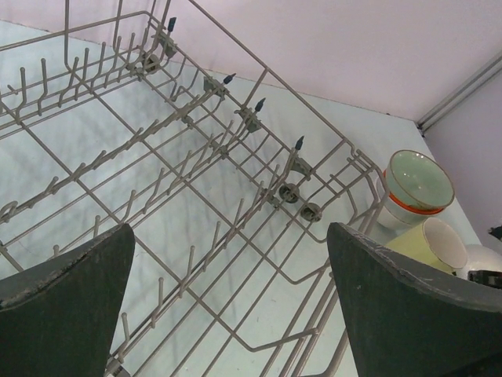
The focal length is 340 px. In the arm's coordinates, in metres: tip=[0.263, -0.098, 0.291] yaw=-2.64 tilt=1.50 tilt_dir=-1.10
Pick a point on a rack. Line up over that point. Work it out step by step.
Rack: at (173, 155)
Going straight down, the gripper lands at: (133, 344)
Error right in the picture ≈ 0.018 m
Error up in the picture ≈ 0.275 m
Picture right, in the arm's axes = (cos(yaw), sin(yaw)) = (cos(-2.64), sin(-2.64)) = (-0.877, -0.481)
Picture up, in the arm's axes = (-sin(yaw), cos(yaw)) = (0.481, -0.877)
Move = error right * picture right + error up * picture up = 0.018 * (-0.877, -0.481) + 0.275 * (0.481, -0.877) = (0.116, -0.250) m
Goal = tip + move = (0.263, -0.098) + (0.116, -0.250) = (0.379, -0.348) m
Length of the move = sqrt(0.116^2 + (-0.250)^2) = 0.276 m
Already lined up (within 0.02 m)? 0.276 >= 0.02, so no
